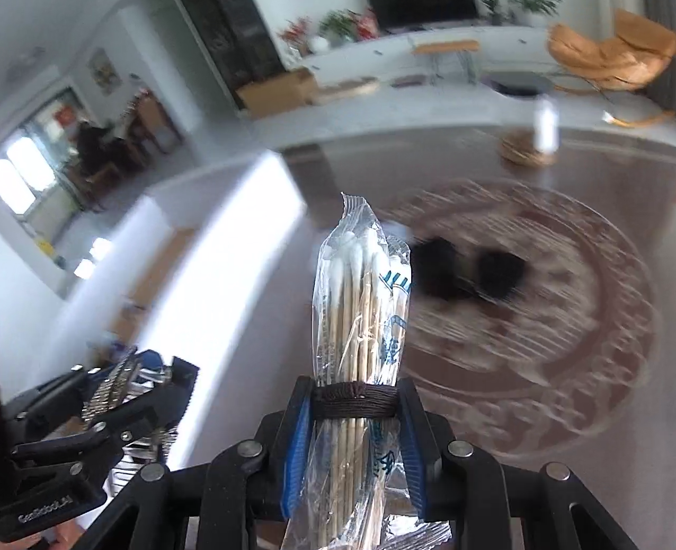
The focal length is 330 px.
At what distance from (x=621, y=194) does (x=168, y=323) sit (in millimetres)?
565

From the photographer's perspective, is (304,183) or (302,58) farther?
(302,58)

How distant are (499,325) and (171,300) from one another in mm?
317

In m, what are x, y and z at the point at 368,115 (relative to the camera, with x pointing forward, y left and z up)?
(2.178, -0.213, 1.161)

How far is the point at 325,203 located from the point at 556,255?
31.0 centimetres

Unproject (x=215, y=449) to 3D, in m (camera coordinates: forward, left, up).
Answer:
(0.264, 0.119, -0.163)

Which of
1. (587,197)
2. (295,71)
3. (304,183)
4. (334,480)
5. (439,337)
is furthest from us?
(295,71)

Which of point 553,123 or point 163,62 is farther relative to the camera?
point 163,62

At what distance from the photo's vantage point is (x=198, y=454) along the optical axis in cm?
26.5

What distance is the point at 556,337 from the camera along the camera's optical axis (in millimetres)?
228

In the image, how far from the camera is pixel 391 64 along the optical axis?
249.4cm

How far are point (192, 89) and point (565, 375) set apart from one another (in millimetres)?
4625

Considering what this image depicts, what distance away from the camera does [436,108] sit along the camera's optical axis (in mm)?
1955

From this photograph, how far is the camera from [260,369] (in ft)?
1.014

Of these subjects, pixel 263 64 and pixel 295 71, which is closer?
pixel 295 71

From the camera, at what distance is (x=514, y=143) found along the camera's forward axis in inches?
15.60

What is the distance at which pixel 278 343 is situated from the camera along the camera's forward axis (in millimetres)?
324

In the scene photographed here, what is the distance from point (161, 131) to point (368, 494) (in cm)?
456.0

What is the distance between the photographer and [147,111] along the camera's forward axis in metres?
3.256

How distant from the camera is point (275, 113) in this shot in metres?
2.919

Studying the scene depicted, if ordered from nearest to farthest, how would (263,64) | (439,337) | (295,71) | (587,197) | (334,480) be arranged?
1. (334,480)
2. (439,337)
3. (587,197)
4. (295,71)
5. (263,64)

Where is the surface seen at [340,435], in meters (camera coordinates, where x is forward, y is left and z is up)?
(0.096, -0.001, -0.051)

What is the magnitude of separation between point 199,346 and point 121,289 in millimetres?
317
